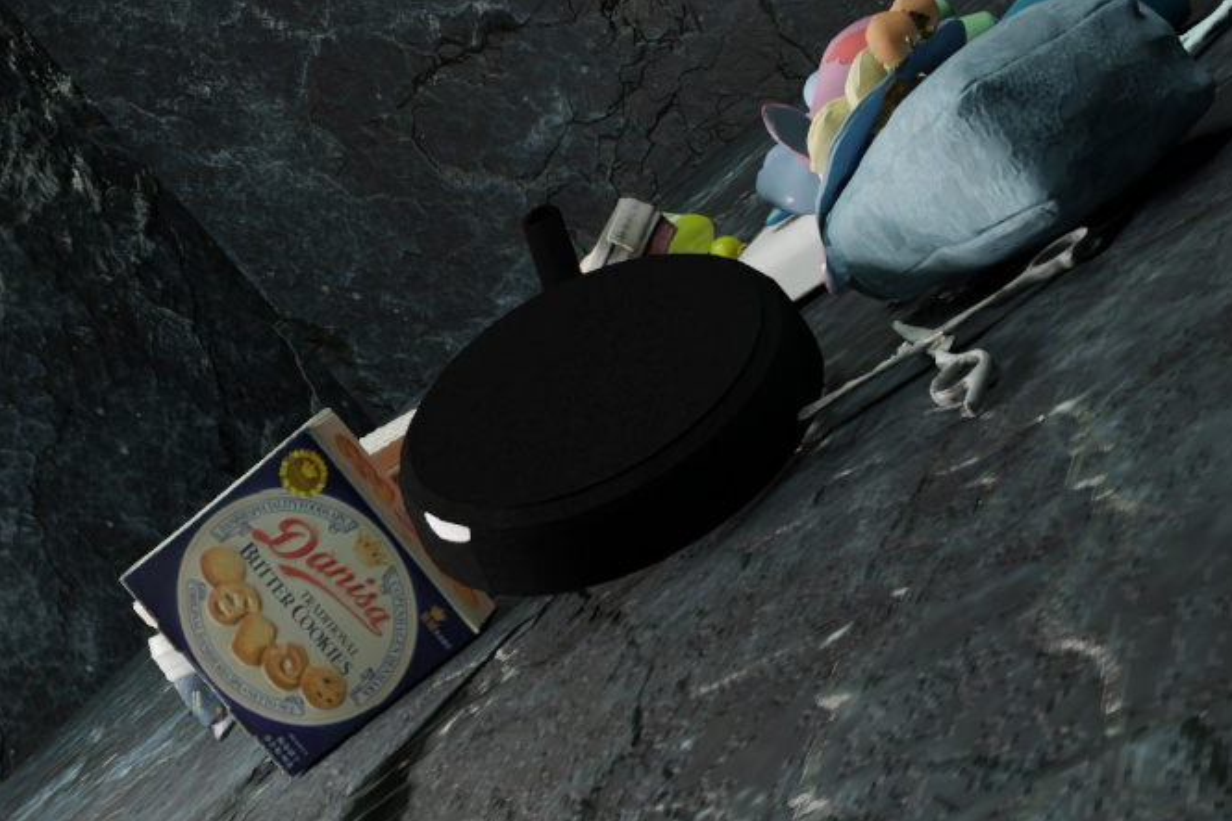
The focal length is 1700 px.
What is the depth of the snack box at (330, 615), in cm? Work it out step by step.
Endpoints: (196, 677), (404, 504)
Real size ~ 14.6 cm
Size in pixels = sqrt((404 - 196)**2 + (677 - 504)**2) = 271 px
Depth = focal length * real size / size in pixels = 1700 * 14.6 / 271 = 91.6 cm
